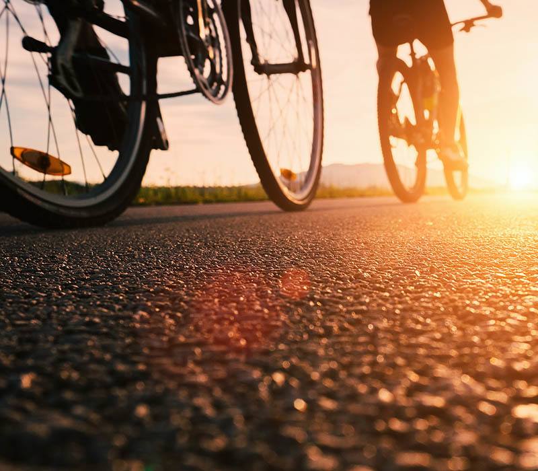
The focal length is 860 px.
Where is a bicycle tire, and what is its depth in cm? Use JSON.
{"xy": [385, 136], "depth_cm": 402.9}
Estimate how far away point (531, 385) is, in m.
1.689
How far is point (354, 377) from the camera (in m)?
1.701
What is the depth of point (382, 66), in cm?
389.0
